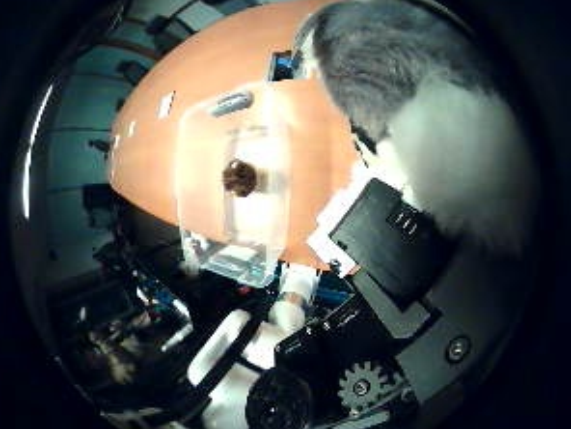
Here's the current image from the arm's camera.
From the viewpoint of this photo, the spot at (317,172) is 39.8 centimetres away.
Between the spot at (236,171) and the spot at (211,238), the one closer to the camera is the spot at (236,171).
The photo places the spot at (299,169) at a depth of 40.9 centimetres.
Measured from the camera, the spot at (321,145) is 38.1 centimetres away.
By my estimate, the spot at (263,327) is 26.5 centimetres from the camera.
